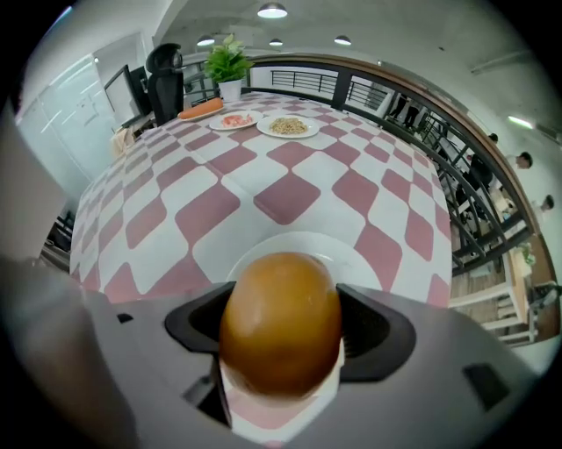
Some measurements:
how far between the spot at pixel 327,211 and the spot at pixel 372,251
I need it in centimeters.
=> 7.4 cm.
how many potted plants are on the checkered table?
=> one
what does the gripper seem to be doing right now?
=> moving a round brown item over a plate
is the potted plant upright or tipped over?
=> upright
